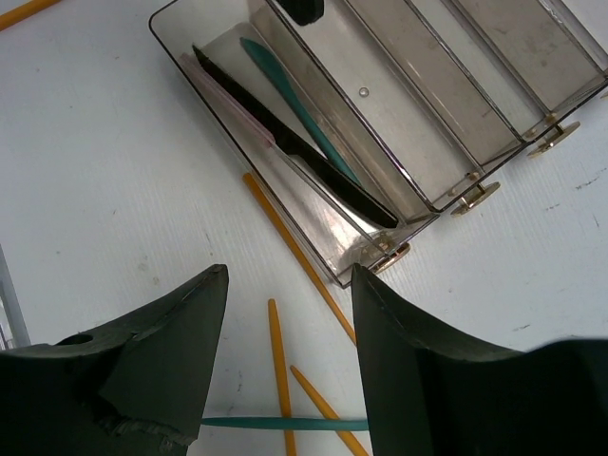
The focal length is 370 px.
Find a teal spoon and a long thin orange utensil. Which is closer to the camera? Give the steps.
Teal spoon: at (262, 57), depth ≈ 31.1 cm
Long thin orange utensil: at (349, 439), depth ≈ 28.2 cm
Compare the depths: 28.2 < 31.1
Answer: long thin orange utensil
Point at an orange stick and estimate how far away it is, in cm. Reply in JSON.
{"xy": [248, 178], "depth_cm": 30.2}
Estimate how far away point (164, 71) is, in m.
0.310
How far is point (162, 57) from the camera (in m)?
0.311
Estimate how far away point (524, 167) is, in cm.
31.2
